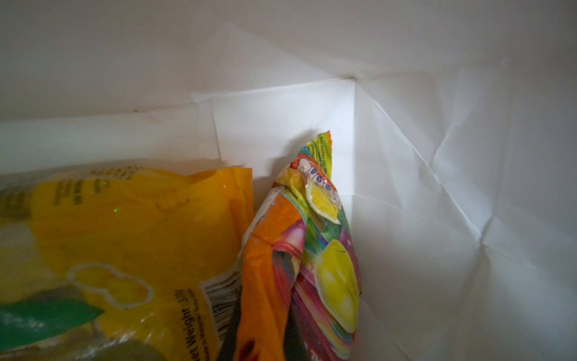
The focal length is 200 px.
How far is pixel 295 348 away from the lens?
5.9 cm

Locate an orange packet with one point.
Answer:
(280, 250)

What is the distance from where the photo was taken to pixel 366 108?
132 mm

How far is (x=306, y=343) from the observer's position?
107 mm

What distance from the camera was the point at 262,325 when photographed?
6.2 centimetres

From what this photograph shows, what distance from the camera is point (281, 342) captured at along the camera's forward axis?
0.06m

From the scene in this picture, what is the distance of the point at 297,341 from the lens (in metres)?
0.06

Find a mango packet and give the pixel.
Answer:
(140,225)

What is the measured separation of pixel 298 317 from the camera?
0.11 metres
